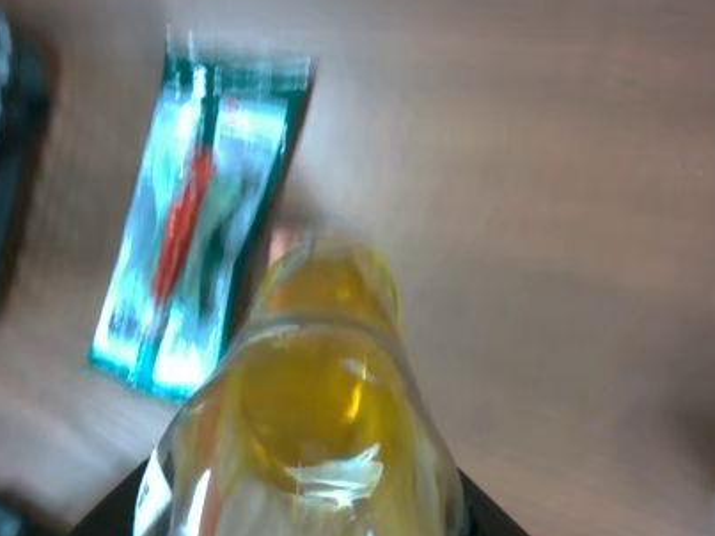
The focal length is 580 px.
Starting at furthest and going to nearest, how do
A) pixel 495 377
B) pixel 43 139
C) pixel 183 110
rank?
pixel 43 139
pixel 183 110
pixel 495 377

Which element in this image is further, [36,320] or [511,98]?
[36,320]

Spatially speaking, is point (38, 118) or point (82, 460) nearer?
point (82, 460)

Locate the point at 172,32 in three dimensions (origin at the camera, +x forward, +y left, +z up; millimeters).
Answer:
(509, 168, 214)

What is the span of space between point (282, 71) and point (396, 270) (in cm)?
18.7

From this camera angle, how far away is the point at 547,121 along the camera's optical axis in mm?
396

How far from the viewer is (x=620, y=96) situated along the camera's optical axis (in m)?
0.382

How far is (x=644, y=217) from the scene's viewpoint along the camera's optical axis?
37.3cm

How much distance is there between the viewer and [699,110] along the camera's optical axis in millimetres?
367

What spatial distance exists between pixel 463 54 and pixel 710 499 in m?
0.321

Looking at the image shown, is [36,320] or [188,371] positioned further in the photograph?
[36,320]

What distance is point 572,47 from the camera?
1.292 feet

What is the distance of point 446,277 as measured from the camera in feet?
1.353

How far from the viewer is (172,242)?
43.5 cm

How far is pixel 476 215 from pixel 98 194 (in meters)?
0.352

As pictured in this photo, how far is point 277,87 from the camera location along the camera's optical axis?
0.456 m

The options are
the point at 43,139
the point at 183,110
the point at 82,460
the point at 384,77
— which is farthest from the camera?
the point at 43,139

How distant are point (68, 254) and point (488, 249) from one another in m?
0.396

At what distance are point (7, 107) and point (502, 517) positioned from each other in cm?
61.6

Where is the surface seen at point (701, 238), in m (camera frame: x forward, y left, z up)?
(0.362, -0.203, 0.017)

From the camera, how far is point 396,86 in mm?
433

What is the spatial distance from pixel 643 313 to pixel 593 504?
0.124 metres

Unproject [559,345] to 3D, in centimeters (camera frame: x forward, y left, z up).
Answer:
(38.6, -12.9, -5.0)
